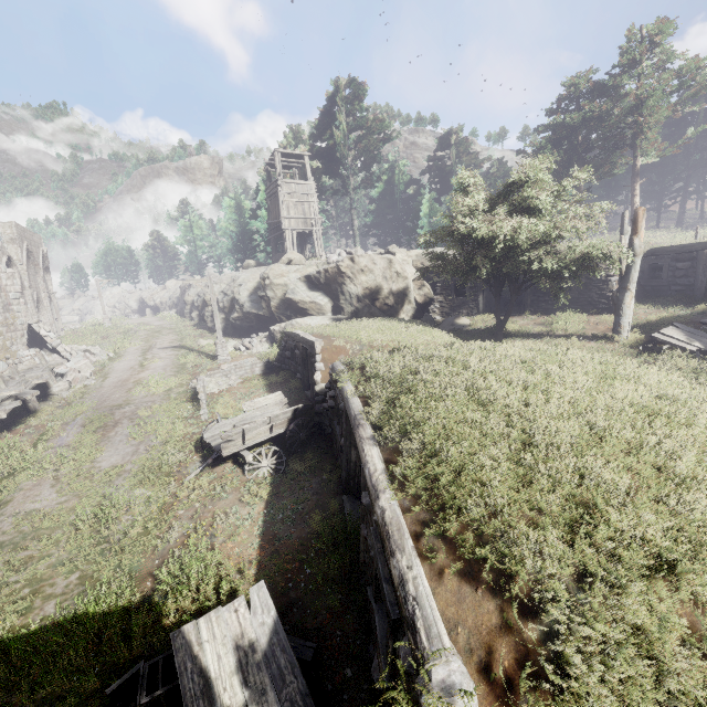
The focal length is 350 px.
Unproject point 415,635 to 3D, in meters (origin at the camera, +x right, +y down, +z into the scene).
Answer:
(0.54, 2.44, 3.05)

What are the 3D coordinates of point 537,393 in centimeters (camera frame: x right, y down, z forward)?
(313, 69, 602)

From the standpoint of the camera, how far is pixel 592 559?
3.22 metres

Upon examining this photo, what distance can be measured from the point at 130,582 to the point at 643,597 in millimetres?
7911

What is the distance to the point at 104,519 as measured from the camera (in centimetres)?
802

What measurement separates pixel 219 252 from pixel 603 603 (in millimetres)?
63745

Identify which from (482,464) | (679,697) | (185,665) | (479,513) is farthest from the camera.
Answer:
(185,665)

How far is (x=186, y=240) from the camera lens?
5381cm

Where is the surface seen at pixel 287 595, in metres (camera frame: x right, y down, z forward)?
(-1.22, 4.49, 6.55)

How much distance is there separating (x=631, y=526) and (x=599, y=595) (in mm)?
749

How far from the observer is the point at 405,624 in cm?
329

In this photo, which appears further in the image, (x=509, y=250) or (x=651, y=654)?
(x=509, y=250)

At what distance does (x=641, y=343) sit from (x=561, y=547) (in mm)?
13085

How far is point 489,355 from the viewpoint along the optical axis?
26.8ft

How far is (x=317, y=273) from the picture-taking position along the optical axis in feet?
69.7

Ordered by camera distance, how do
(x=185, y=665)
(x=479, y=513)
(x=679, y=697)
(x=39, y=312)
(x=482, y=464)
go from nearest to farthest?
(x=679, y=697) → (x=479, y=513) → (x=482, y=464) → (x=185, y=665) → (x=39, y=312)

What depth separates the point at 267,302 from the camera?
23078 millimetres

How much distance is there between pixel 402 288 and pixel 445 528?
19.7 metres

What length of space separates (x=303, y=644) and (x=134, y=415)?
38.0ft

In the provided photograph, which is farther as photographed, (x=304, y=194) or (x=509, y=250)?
(x=304, y=194)

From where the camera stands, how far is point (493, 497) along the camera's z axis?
4.11 metres

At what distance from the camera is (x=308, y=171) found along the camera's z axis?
97.3ft
